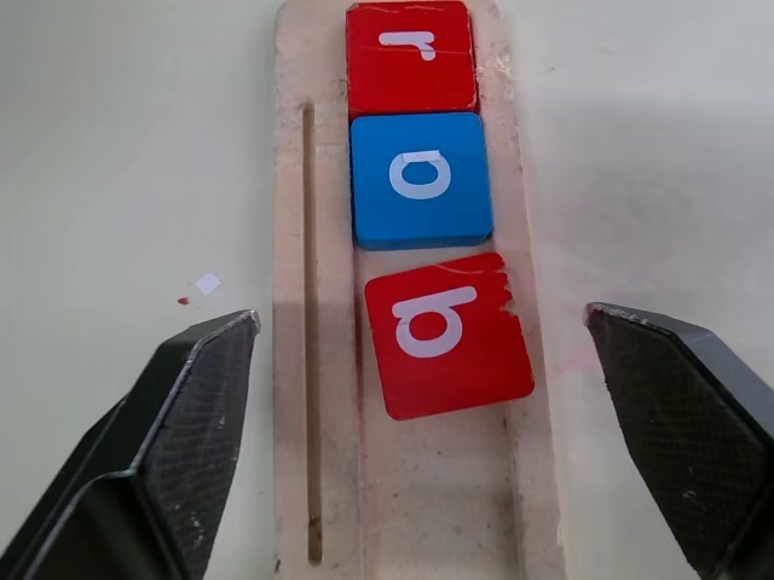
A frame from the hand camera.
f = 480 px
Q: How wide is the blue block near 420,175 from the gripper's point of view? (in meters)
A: 0.030 m.
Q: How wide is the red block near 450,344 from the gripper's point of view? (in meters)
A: 0.030 m.
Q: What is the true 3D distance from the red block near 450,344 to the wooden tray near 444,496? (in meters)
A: 0.031 m.
